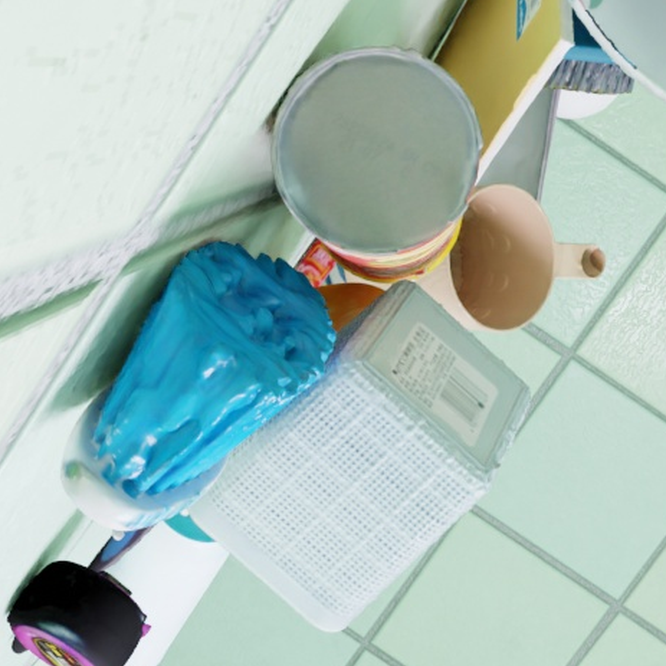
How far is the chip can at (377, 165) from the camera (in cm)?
52.9
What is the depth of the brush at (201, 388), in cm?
53.4
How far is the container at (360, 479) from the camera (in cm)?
55.4
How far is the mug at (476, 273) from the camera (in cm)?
79.0
